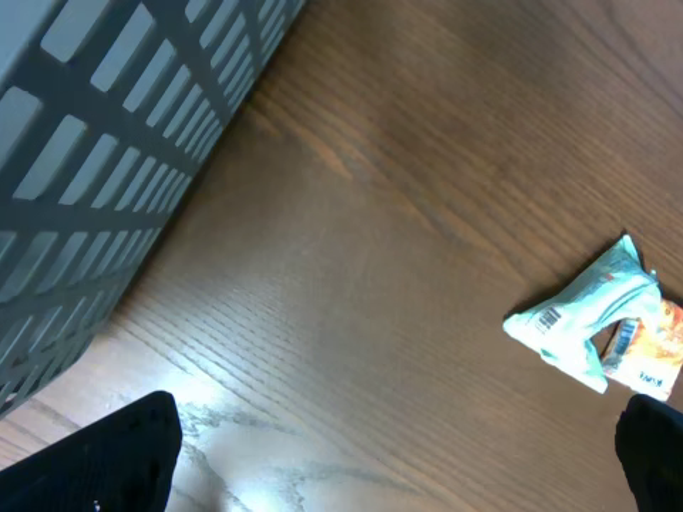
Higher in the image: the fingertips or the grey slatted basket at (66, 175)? The grey slatted basket at (66, 175).
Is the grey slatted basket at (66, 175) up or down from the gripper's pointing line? Up.
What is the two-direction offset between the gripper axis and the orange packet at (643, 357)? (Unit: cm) Right: 19.6 centimeters, down: 15.9 centimeters.
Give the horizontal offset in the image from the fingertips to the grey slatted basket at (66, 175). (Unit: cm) Left: 10.5 centimeters.
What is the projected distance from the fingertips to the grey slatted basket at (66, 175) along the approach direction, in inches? About 2.8 inches.
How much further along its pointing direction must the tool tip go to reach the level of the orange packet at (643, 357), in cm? About 22.0 centimeters.
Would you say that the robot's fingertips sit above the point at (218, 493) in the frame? Yes.
